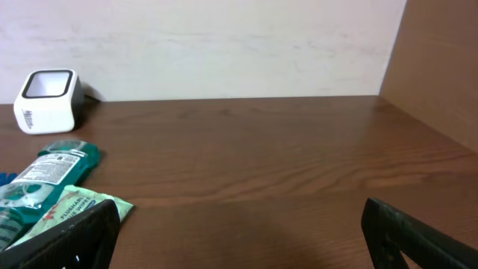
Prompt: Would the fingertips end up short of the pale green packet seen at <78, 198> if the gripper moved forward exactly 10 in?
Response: No.

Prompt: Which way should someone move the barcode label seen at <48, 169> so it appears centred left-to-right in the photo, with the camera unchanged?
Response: right

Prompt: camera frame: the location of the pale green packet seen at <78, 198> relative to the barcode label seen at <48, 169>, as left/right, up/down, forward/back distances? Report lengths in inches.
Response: 2.4 right, 1.1 down and 1.3 back

